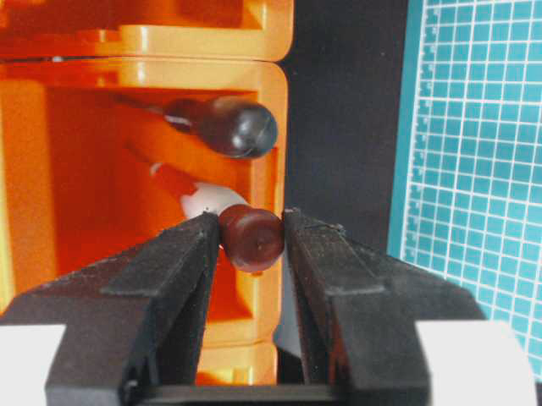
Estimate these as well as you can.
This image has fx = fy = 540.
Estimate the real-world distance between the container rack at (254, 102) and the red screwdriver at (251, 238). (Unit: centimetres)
Approx. 4.4 centimetres
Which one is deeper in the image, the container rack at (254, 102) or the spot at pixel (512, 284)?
The spot at pixel (512, 284)
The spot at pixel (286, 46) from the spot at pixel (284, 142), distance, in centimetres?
Approx. 3.5 centimetres
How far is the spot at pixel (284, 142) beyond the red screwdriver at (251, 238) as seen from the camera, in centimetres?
Approx. 4.6 centimetres
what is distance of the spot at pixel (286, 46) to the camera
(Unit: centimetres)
Approx. 19.1 centimetres
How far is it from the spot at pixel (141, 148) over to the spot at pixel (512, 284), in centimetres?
Approx. 22.0 centimetres
